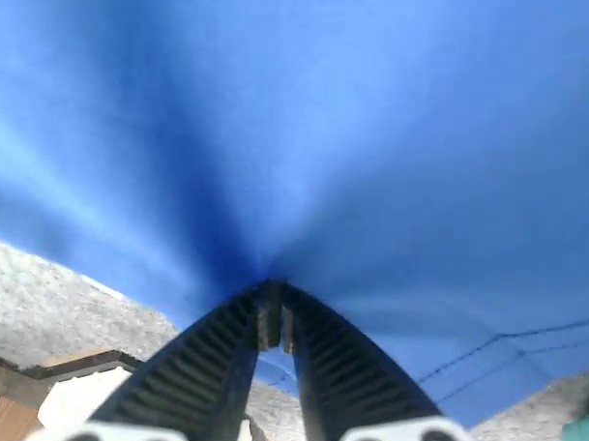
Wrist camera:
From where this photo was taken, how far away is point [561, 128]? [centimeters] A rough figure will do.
10 cm
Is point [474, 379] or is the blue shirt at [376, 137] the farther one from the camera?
Point [474, 379]
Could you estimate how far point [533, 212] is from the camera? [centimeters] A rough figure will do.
11 cm
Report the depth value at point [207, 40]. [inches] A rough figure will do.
4 in
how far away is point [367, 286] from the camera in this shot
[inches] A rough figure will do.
6 in
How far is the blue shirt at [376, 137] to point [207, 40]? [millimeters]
45 mm
